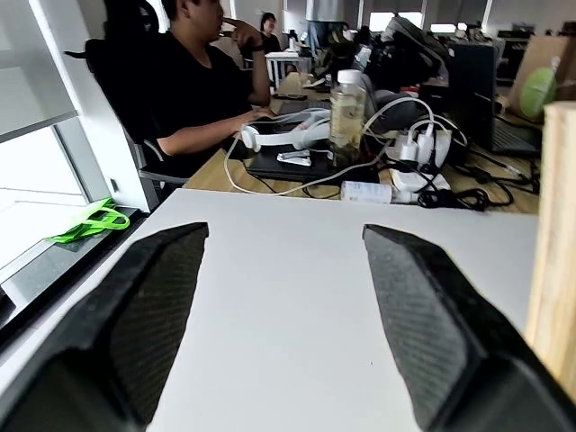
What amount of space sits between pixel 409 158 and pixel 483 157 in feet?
0.90

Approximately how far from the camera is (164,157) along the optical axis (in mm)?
981

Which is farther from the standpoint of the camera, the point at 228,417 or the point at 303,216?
the point at 303,216

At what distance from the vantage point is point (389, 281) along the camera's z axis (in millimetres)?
79

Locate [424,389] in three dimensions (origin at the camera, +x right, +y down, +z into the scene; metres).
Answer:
(0.031, 0.037, 0.061)

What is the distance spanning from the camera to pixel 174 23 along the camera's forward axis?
3.008 ft

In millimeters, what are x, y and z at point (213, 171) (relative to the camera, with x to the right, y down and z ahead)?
(-181, -130, 681)

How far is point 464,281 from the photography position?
0.196 ft

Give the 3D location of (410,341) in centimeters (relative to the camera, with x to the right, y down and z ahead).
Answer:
(3.0, 2.9, 6.6)

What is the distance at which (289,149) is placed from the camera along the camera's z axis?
2.268 feet

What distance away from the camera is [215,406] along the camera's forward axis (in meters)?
0.24

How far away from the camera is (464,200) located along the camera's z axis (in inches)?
20.71

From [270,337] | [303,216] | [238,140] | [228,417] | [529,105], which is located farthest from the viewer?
[529,105]

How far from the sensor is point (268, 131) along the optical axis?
71.6cm

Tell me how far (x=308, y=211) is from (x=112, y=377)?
464 mm

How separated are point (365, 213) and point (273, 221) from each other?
0.561 feet

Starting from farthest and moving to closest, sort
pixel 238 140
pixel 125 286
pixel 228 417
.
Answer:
pixel 238 140
pixel 228 417
pixel 125 286

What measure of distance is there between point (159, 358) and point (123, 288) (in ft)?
0.07

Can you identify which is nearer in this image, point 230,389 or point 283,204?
point 230,389

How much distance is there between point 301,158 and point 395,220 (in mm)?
269

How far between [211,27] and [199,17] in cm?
4.6

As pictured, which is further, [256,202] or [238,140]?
[238,140]

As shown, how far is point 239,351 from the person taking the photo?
11.06 inches
